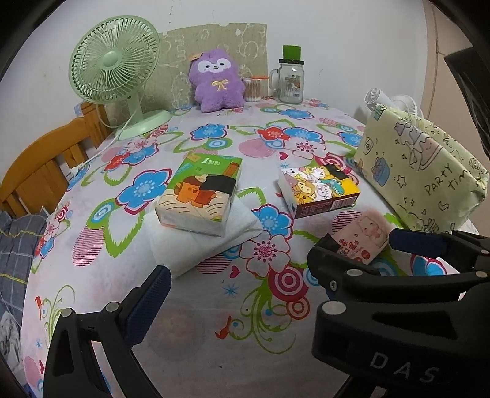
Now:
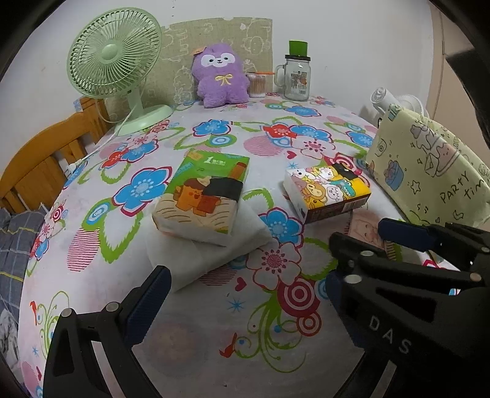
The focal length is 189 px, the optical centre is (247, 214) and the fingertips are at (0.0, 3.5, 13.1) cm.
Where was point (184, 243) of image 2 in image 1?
[183, 234]
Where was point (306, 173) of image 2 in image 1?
[299, 172]
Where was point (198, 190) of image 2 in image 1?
[195, 186]
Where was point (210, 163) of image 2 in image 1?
[206, 163]
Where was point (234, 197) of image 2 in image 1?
[228, 191]
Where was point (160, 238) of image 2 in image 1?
[161, 230]
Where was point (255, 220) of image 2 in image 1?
[248, 214]
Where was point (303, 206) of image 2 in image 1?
[294, 202]
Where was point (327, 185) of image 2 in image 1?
[317, 183]
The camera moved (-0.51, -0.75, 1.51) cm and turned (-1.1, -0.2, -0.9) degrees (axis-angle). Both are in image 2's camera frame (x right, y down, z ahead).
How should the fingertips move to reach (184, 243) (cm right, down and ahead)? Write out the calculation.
In image 1: (183, 234)
Lens distortion: small
Without the rotation = (183, 234) rotated by (1.1, 0.2, 0.9) degrees = (184, 229)
Shift in y = 229 - 243 = -14 px
Pixels from centre = 229 - 214 = 15 px
Depth = (focal length * move down - pixels from centre * move ahead) / shift = (189 * (-0.75) - 15 * 1.51) / (-14) = (-141.75 - 22.65) / (-14) = -164.4 / (-14) = 11.7 cm
Right of the camera: about -4.1 cm
Down from the camera: about 1.9 cm
From the fingertips = (right, down, depth) - fingertips = (-4.1, 1.9, 11.7) - (0.0, 3.5, 13.1) = (-4.1, -1.6, -1.4) cm
Between the fingers? maybe
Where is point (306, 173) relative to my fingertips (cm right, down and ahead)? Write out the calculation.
In image 1: (299, 172)
Lens distortion: small
Without the rotation = (299, 172) rotated by (1.1, 0.2, 0.9) degrees = (301, 169)
Shift in x = 301 - 306 = -5 px, too small to triangulate
Depth by eye: about 16.9 cm
Right of the camera: about 5.6 cm
Down from the camera: about -3.8 cm
From the fingertips = (right, down, depth) - fingertips = (5.6, -3.8, 16.9) - (0.0, 3.5, 13.1) = (5.6, -7.3, 3.8) cm
Between the fingers? no
